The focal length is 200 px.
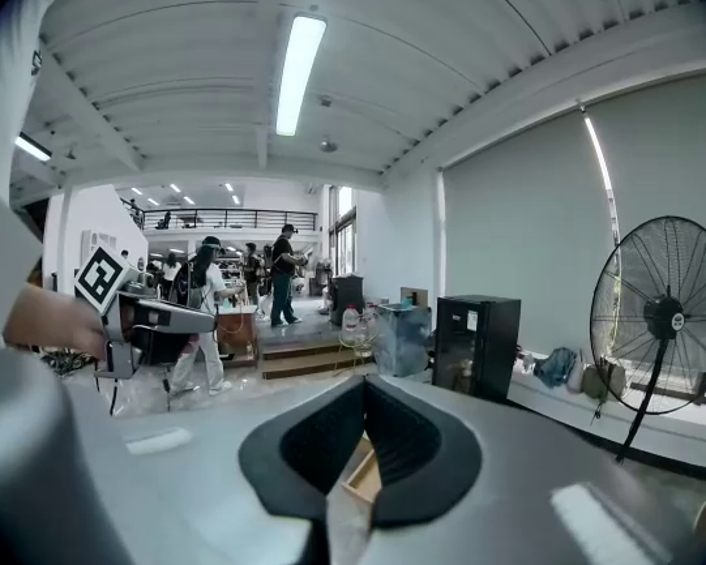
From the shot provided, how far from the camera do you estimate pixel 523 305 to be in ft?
4.619

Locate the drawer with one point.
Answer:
(358, 470)

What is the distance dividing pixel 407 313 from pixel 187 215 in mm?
7433

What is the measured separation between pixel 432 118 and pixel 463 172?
723mm

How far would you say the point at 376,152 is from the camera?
2.460 m

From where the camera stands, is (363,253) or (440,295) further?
(363,253)

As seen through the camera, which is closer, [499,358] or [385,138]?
[499,358]

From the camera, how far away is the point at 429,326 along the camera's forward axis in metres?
2.270

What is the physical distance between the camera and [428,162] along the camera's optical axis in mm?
2206

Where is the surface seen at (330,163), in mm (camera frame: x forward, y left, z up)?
(2768, 361, 1835)

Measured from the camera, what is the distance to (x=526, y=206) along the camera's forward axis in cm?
131.5

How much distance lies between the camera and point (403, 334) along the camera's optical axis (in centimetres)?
212.7

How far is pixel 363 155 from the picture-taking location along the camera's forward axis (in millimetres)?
2564

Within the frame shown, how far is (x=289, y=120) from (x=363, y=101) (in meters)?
0.766

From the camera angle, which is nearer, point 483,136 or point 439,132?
point 483,136

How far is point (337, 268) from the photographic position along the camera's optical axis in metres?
5.830

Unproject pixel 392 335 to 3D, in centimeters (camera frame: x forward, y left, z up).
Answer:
(215.7, -43.8, -60.7)

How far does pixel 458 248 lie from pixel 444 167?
1.091m
